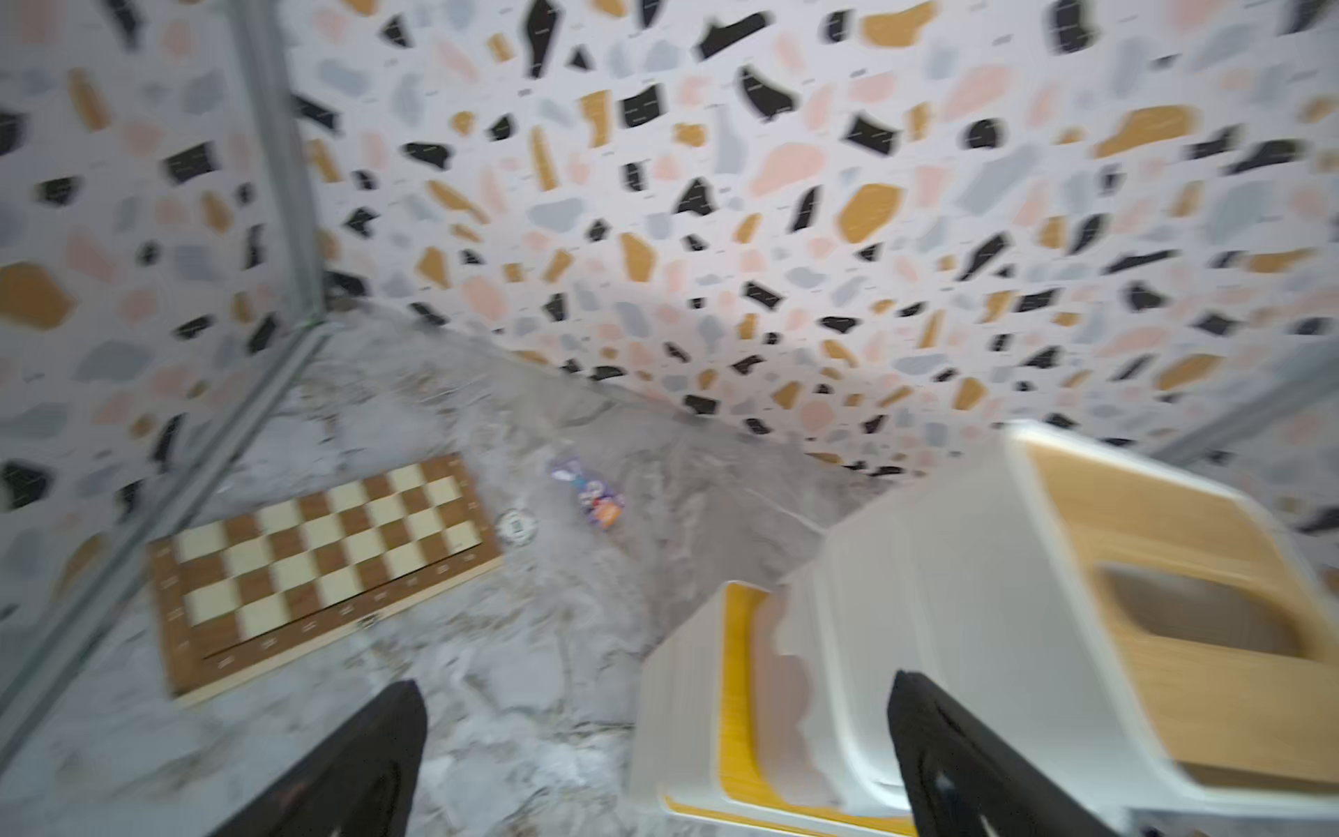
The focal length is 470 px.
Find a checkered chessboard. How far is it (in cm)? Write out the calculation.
Location: (262, 579)
Edges: (299, 498), (339, 634)
Span in the image = sqrt((339 - 299)^2 + (634 - 498)^2) = 142 px
Actual span ≈ 12.4 cm
Depth = focal length * actual span / span in the image = 470 * 12.4 / 142 = 41.0 cm
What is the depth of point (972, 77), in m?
0.398
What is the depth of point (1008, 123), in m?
0.422
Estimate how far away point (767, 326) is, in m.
0.591
